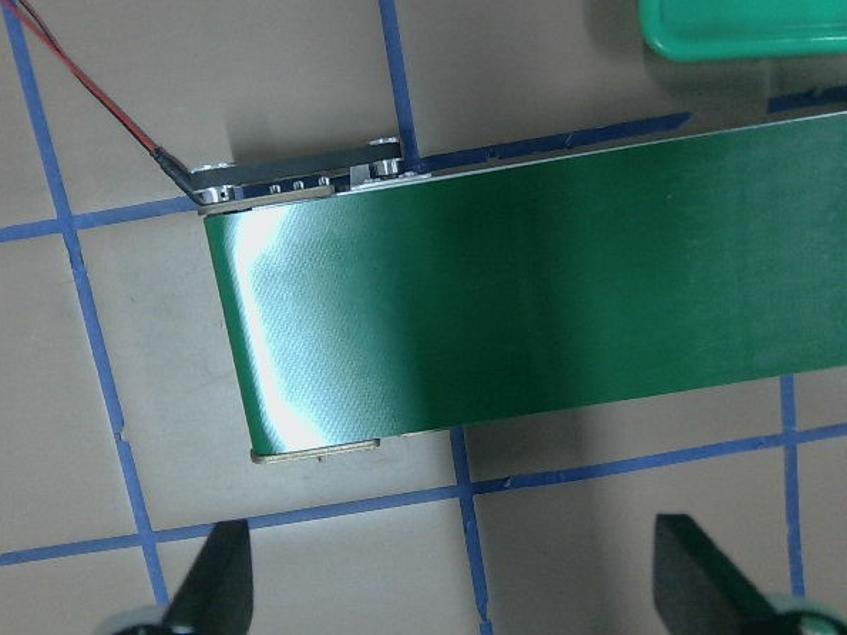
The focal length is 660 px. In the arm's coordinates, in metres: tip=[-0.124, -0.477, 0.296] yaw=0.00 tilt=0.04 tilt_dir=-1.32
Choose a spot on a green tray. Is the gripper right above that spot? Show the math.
Green tray: at (709, 4)
Spot straight below the gripper: (415, 332)
Error right in the picture: about 0.194 m
Error up in the picture: about 0.197 m
Picture right, in the arm's axes = (cos(yaw), sin(yaw)) = (cos(0.00), sin(0.00)) = (1.000, 0.000)
Picture up, in the arm's axes = (-sin(yaw), cos(yaw)) = (0.000, 1.000)
Move = error right * picture right + error up * picture up = 0.194 * (1.000, 0.000) + 0.197 * (0.000, 1.000) = (0.194, 0.197) m
New position = tip + move = (-0.124, -0.477) + (0.194, 0.197) = (0.070, -0.280) m
Length of the move = sqrt(0.194^2 + 0.197^2) = 0.276 m
Lined up (within 0.02 m)? 0.276 >= 0.02, so no
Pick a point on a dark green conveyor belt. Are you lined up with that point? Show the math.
Dark green conveyor belt: at (655, 268)
Spot straight below the gripper: (415, 332)
Error right in the picture: about 0.140 m
Error up in the picture: about 0.035 m
Picture right, in the arm's axes = (cos(yaw), sin(yaw)) = (cos(0.00), sin(0.00)) = (1.000, 0.000)
Picture up, in the arm's axes = (-sin(yaw), cos(yaw)) = (0.000, 1.000)
Move = error right * picture right + error up * picture up = 0.140 * (1.000, 0.000) + 0.035 * (0.000, 1.000) = (0.140, 0.035) m
New position = tip + move = (-0.124, -0.477) + (0.140, 0.035) = (0.016, -0.442) m
Length of the move = sqrt(0.140^2 + 0.035^2) = 0.144 m
Lined up (within 0.02 m)? 0.144 >= 0.02, so no
